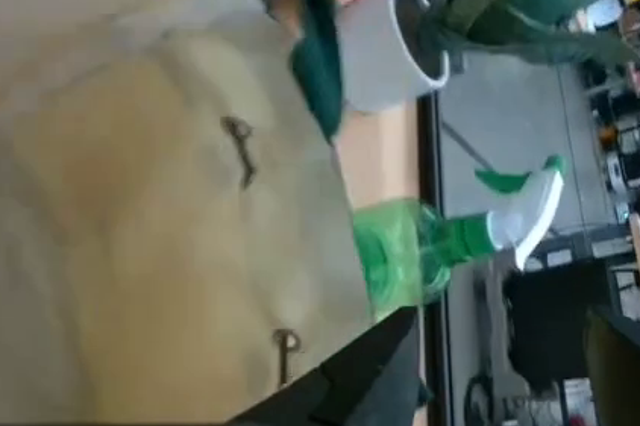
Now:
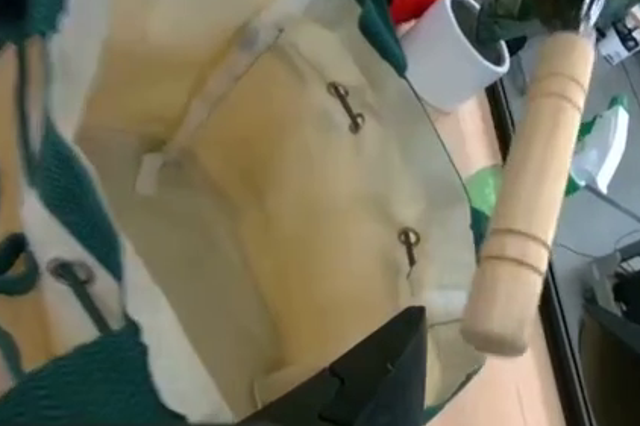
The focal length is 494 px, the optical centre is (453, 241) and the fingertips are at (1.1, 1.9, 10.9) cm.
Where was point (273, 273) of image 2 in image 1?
[102, 335]
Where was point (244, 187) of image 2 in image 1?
[82, 210]
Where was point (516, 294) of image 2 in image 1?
out of view
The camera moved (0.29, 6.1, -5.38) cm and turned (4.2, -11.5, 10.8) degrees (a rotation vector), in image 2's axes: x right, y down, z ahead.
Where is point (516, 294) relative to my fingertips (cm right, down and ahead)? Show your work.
In image 1: out of view, so can't triangulate
Depth by eye: about 11.1 cm
Right of the camera = (x - centre x) * depth / focal length = (516 - 453) * 11.1 / 494 = 1.4 cm
Down from the camera = (y - centre y) * depth / focal length = (294 - 241) * 11.1 / 494 = 1.2 cm
From the fingertips = (right, down, depth) - fingertips = (1.4, 1.2, 11.1) - (1.1, 1.9, 10.9) = (0.3, -0.7, 0.2) cm
Between the fingers? yes
